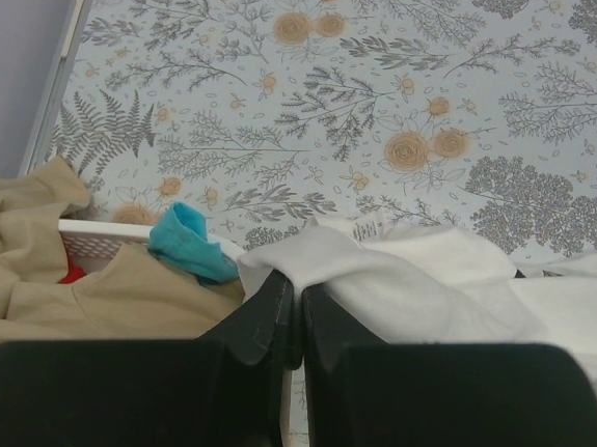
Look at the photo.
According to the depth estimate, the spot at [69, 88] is 18 in from the camera.
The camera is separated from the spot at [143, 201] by 16 in.
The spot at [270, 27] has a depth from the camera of 17 in.
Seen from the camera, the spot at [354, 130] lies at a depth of 16 in.
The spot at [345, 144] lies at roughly 15 in from the camera.
